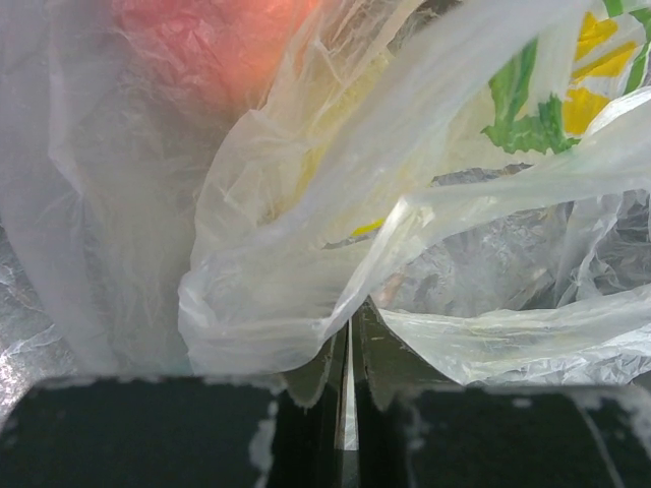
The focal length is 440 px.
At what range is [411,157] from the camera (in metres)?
0.133

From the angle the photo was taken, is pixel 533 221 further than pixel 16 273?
Yes

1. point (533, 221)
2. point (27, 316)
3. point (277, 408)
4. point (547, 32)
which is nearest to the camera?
point (277, 408)

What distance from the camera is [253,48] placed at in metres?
0.168

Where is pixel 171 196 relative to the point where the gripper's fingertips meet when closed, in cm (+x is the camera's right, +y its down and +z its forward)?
(-6.3, -3.6, 1.1)

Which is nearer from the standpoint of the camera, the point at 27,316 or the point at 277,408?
the point at 277,408

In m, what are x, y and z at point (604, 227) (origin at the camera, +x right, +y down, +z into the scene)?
(0.156, -0.009, 0.234)

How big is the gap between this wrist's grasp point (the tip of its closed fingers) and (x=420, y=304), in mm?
68

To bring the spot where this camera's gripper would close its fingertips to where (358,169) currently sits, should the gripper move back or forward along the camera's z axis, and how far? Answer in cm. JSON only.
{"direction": "back", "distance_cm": 1.9}

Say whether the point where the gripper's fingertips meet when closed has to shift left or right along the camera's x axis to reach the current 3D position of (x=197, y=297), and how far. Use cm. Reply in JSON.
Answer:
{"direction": "left", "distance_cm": 4.9}

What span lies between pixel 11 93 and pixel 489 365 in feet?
0.646

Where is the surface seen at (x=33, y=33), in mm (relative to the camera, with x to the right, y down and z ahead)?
(-94, -68, 149)

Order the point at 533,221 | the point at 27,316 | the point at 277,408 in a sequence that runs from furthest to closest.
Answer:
the point at 533,221 > the point at 27,316 > the point at 277,408

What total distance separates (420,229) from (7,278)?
0.127 meters

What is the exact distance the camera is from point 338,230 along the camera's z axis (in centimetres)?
13.6

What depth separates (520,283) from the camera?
0.767 ft

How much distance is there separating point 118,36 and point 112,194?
0.055 metres

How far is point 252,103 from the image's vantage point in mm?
169

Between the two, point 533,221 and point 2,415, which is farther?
point 533,221

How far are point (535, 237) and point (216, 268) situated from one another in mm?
178

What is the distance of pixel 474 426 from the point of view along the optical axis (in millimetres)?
31

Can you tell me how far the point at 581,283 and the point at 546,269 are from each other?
0.020 meters

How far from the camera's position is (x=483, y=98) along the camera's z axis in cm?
13.2

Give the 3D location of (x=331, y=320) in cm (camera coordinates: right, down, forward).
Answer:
(0.2, 2.0, 11.4)

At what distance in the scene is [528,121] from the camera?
0.131 meters

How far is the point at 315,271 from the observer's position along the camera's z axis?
0.444ft

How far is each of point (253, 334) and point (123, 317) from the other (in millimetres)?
49
